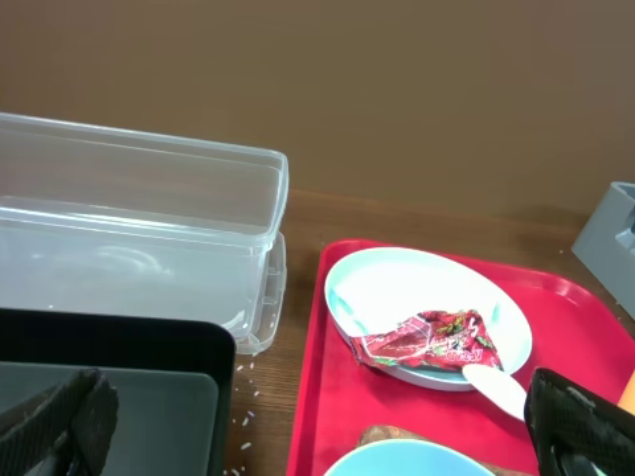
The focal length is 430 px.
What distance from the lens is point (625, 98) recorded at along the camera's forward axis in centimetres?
56.1

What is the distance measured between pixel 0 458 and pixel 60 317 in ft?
0.826

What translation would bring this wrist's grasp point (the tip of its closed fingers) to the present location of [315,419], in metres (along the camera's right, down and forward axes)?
(-0.001, 0.088, 0.193)

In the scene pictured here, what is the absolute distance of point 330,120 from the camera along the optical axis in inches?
22.71

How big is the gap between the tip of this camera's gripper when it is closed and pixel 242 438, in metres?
0.204

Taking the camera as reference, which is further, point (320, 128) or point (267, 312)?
point (320, 128)

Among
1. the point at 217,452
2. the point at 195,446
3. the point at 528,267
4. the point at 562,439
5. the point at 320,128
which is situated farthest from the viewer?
the point at 320,128

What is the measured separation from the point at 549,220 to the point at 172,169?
545 mm

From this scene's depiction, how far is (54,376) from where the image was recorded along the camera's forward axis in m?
0.286

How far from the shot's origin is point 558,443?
8.2 cm

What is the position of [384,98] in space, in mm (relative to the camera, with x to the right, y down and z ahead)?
(88, -183, 562)

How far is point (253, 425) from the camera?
280mm

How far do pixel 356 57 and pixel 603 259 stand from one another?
0.393 metres

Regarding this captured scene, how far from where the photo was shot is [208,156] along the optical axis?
432mm

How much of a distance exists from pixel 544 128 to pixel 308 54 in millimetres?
334

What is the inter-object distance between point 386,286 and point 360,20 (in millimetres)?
325

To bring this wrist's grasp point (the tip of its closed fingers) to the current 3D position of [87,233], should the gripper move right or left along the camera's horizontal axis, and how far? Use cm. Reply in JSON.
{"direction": "left", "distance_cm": 14.5}

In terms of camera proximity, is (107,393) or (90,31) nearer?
(107,393)

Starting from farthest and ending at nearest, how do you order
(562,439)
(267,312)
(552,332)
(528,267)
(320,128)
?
1. (320,128)
2. (528,267)
3. (552,332)
4. (267,312)
5. (562,439)

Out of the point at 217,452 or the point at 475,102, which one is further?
the point at 475,102

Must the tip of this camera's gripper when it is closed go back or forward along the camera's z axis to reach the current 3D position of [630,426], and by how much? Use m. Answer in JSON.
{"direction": "back", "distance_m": 0.029}

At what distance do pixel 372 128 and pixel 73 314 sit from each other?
42.9cm

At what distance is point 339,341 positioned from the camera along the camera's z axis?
358mm

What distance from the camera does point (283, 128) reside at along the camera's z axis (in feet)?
1.909

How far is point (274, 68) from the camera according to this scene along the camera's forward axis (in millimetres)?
544

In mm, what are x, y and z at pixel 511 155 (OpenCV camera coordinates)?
(272, -116, 599)

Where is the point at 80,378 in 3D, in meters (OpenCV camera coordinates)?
(-0.047, 0.028, 0.085)
